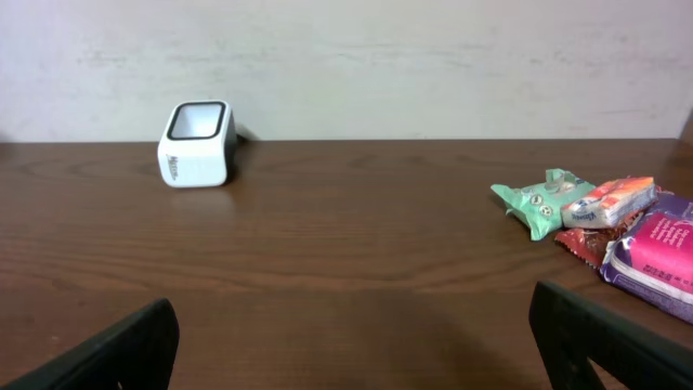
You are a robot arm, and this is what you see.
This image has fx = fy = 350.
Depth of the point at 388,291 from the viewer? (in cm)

Depth: 32.0 cm.

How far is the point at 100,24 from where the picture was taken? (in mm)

It's roughly 515 mm from the lens.

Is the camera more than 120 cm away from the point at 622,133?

No.

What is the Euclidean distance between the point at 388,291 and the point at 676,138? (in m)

About 0.625 m, straight-line.

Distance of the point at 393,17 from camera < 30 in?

Yes.

